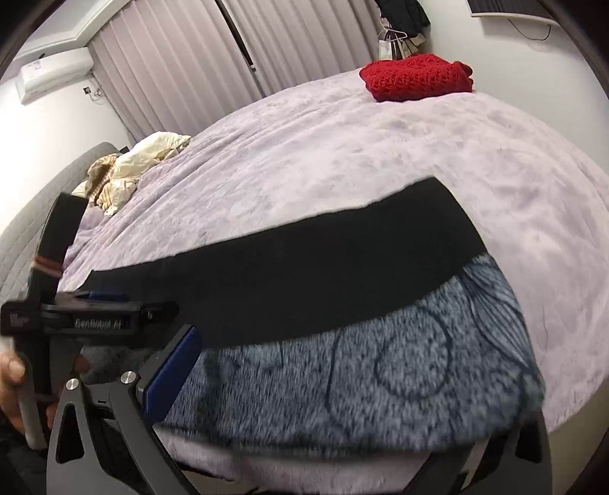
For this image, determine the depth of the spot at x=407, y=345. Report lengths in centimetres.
9.0 cm

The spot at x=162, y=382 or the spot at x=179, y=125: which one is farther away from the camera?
the spot at x=179, y=125

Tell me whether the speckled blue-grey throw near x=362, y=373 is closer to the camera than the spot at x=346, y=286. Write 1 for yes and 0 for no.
1

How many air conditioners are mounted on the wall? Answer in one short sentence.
There is one air conditioner on the wall.

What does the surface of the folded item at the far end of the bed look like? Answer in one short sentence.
It has a chunky, knitted-looking texture.

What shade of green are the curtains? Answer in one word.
Grey

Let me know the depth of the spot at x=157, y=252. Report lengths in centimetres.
27.3 cm

